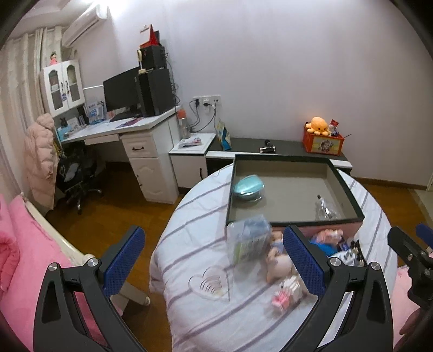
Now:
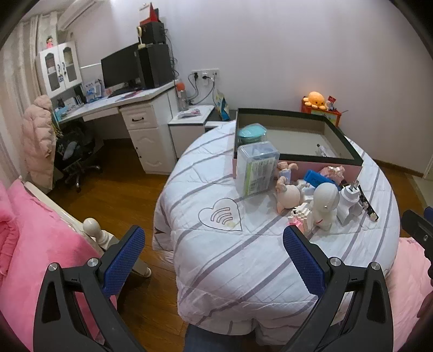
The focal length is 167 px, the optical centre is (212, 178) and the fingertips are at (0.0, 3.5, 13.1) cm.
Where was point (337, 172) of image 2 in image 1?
[334, 237]
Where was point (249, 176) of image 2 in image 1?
[238, 251]
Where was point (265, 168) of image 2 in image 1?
[256, 243]
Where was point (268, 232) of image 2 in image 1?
[254, 301]
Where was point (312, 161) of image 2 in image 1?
[308, 226]
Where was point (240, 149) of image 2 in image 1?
[231, 223]
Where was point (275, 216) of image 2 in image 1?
[263, 285]
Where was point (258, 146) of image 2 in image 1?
[249, 222]
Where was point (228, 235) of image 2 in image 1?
[216, 304]
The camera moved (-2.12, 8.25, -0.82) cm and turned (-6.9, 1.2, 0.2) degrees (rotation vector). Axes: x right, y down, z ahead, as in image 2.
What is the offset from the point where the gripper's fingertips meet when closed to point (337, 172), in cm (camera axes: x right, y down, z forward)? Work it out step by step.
Match in image 1: (334, 237)
Lens distortion: too large to triangulate
Depth ≈ 24.1 cm
Right of the camera ≈ 22.6 cm
Down from the camera ≈ -1.0 cm
From the fingertips = (right, down, depth) - fingertips = (22.6, -1.0, 24.1) - (0.0, 3.5, 13.1) = (22.6, -4.5, 11.0) cm
Would the fingertips close on that exact spot? no
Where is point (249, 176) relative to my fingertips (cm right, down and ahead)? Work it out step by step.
Match in image 1: (238, 251)
Lens distortion: too large to triangulate
Depth ≈ 24.5 cm
Right of the camera = (x - centre x) · depth / focal length = (249 - 212) · 24.5 / 167 = 5.4 cm
Down from the camera = (y - centre y) · depth / focal length = (176 - 178) · 24.5 / 167 = -0.3 cm
From the fingertips = (right, down, depth) - fingertips = (5.4, -0.3, 24.5) - (0.0, 3.5, 13.1) = (5.4, -3.8, 11.4) cm
Would the fingertips close on that exact spot? no
